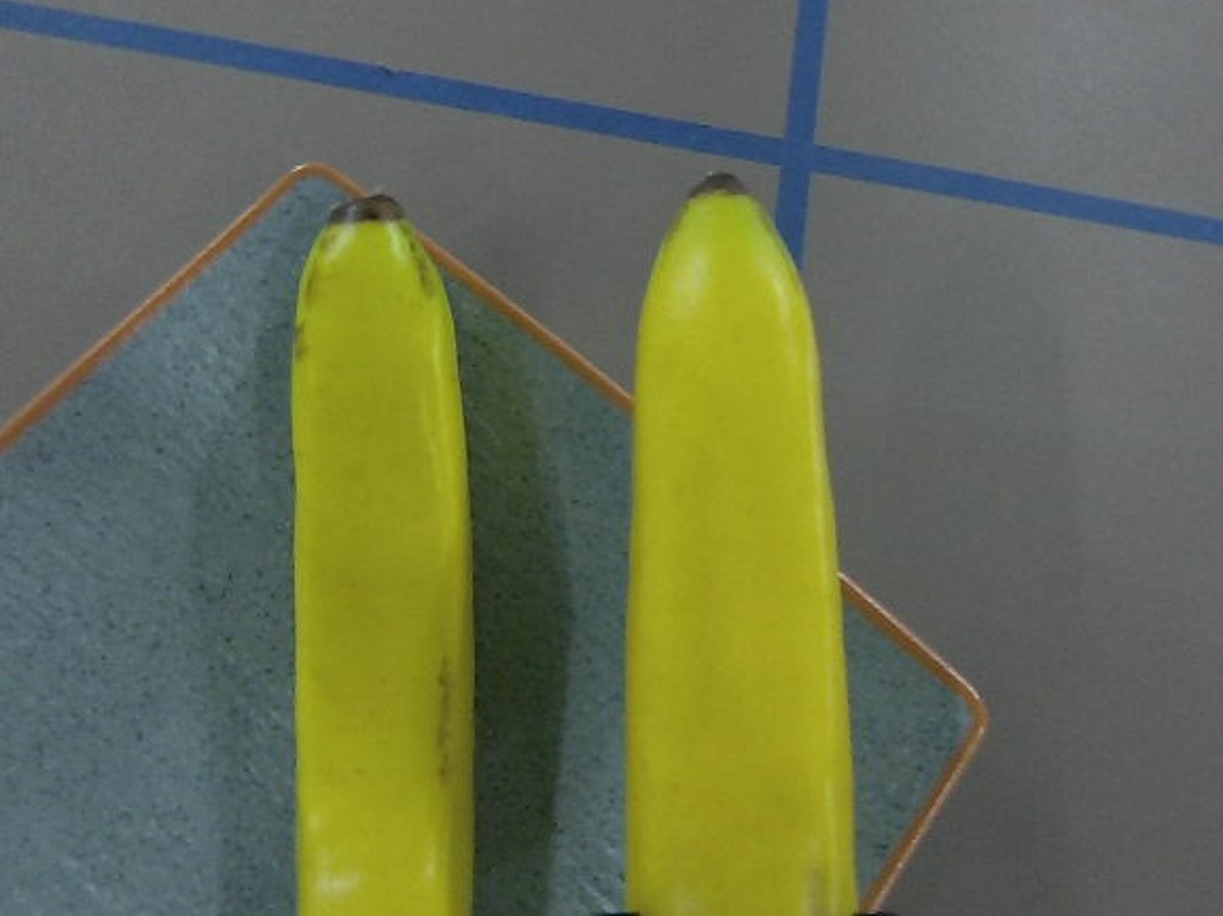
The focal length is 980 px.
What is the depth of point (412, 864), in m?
0.190
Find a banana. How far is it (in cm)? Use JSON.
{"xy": [378, 437], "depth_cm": 20.3}
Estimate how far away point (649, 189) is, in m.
0.319
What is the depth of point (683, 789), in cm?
16.4
